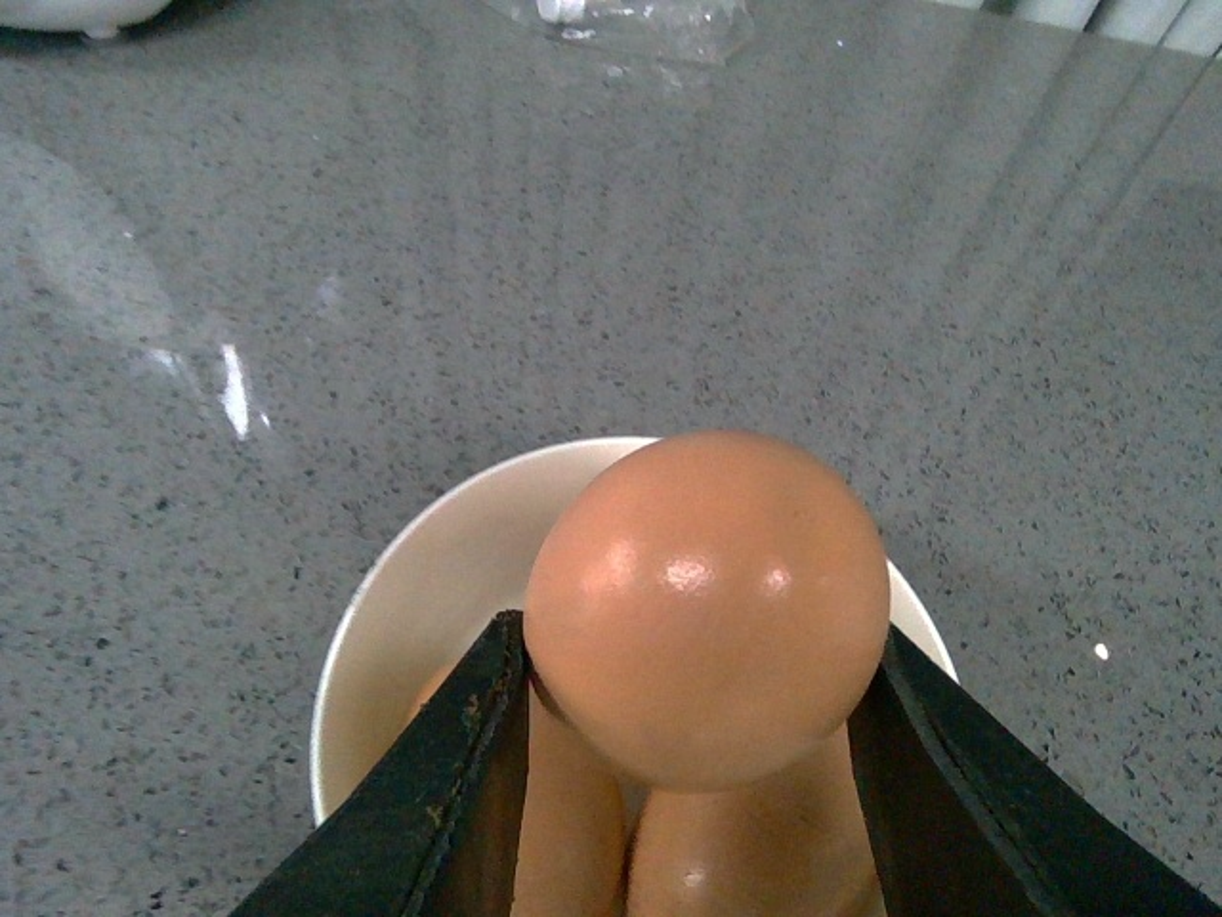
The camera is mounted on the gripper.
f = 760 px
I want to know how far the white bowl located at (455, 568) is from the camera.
~15.6 centimetres.

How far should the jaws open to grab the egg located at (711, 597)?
~4.3 centimetres.

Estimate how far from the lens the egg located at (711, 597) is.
~8.2 centimetres.

